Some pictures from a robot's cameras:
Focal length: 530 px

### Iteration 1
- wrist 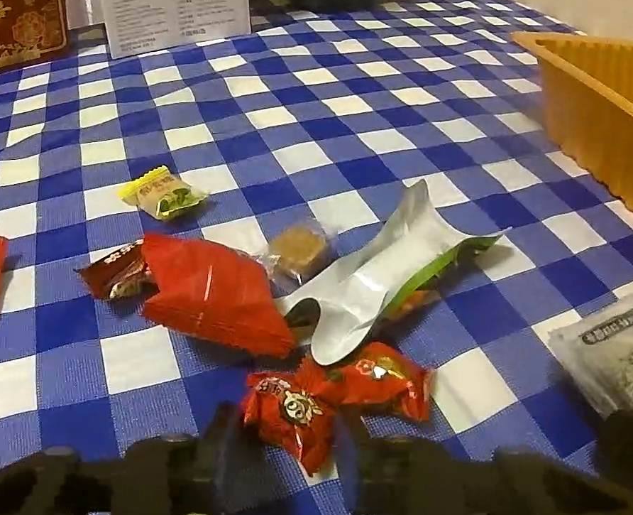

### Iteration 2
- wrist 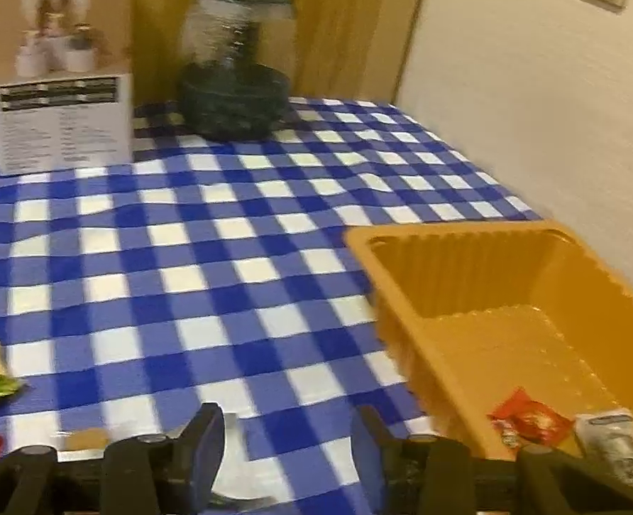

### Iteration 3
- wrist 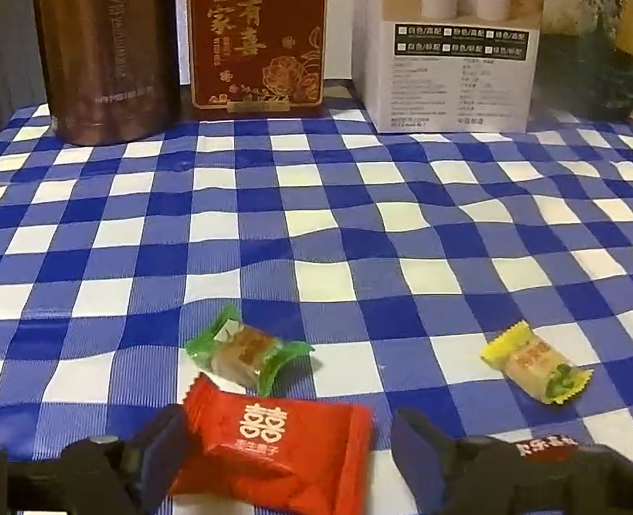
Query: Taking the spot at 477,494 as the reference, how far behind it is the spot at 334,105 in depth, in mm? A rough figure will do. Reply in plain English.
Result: That's about 377 millimeters.
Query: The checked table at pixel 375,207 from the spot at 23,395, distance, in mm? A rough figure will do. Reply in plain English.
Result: About 221 millimeters, straight-line.
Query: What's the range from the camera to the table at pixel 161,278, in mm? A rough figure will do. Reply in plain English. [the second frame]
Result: Looks like 361 millimeters.
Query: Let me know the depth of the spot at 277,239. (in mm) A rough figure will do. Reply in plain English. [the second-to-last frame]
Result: Roughly 426 millimeters.
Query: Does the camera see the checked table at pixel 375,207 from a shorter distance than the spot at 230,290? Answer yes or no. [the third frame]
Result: no
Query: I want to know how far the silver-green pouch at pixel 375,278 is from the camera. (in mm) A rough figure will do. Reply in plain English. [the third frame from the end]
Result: Somewhere near 197 millimeters.
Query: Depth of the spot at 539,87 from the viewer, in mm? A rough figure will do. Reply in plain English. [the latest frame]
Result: 493 millimeters from the camera.
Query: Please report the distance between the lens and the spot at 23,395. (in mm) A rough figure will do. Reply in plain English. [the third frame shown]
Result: 189 millimeters or so.
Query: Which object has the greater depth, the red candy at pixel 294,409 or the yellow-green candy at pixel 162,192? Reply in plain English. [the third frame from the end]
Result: The yellow-green candy is deeper.
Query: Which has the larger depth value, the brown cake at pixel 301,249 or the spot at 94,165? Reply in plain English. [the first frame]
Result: The spot at 94,165 is the farther one.
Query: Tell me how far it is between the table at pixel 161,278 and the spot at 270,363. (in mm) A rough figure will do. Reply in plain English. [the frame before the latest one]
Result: Roughly 105 millimeters in a straight line.
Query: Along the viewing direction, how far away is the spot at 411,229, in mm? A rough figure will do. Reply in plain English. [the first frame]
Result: That's 227 millimeters.
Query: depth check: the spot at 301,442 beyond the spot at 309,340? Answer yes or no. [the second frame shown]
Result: no
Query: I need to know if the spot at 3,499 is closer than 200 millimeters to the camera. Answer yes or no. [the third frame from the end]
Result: yes
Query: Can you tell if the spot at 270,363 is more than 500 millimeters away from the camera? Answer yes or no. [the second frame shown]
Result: no
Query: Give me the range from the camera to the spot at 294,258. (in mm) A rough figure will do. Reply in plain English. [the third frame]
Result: Depth: 272 millimeters.
